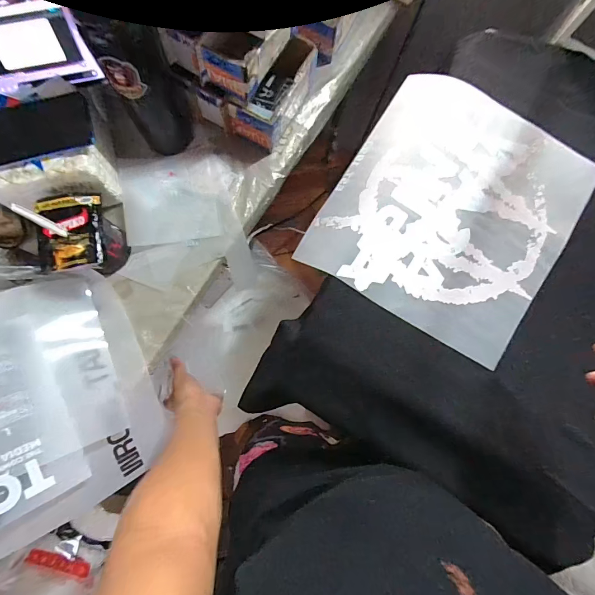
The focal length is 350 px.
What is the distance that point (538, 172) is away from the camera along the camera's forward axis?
475mm

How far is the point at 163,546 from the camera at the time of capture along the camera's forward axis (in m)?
0.28

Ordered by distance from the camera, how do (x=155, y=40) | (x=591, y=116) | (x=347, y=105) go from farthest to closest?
(x=347, y=105), (x=591, y=116), (x=155, y=40)

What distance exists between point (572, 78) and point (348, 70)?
353 mm

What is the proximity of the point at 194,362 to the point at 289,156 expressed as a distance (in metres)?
0.47

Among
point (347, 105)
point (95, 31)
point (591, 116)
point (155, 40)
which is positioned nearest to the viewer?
point (95, 31)

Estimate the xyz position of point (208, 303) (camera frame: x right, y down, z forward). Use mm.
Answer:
(-186, 12, 733)

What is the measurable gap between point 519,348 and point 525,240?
0.14m

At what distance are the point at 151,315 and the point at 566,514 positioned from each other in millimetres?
602

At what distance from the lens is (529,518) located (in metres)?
0.39

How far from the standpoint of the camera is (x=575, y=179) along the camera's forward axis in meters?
0.48

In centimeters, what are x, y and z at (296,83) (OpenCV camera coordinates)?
(-0.1, -33.6, 55.0)

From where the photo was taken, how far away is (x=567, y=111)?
0.53 metres

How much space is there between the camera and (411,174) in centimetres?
46.3

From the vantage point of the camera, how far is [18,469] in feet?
1.39

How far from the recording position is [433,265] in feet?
1.46

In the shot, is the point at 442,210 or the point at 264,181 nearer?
the point at 442,210

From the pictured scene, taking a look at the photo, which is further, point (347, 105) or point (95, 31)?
point (347, 105)

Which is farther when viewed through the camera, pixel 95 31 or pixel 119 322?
pixel 119 322

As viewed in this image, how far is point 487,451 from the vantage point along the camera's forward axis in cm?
40.6

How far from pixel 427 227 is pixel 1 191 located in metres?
0.57

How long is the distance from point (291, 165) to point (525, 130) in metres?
0.35

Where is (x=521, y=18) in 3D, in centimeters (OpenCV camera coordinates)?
(46.0, -57.3, 72.2)
